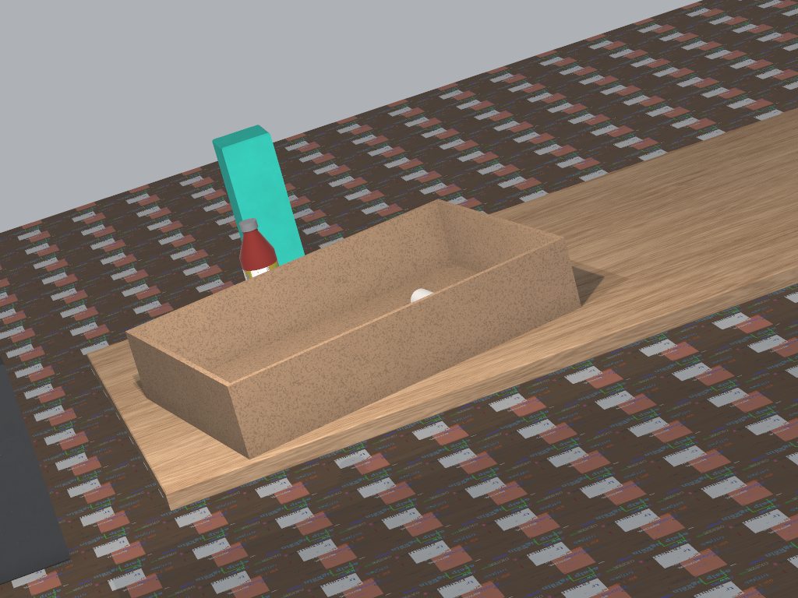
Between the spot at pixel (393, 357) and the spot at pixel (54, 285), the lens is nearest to the spot at pixel (393, 357).
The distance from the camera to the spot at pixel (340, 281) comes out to 3.7 metres.
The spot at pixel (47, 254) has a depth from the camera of 7.5 metres.
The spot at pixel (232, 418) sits 3.3 metres from the camera.
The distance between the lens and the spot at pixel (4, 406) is 5.0 metres.
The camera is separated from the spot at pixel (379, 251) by 3.7 metres.
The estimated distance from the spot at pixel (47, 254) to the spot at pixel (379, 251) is 4.0 metres.
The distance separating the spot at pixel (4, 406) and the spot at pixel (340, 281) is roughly 1.5 metres.
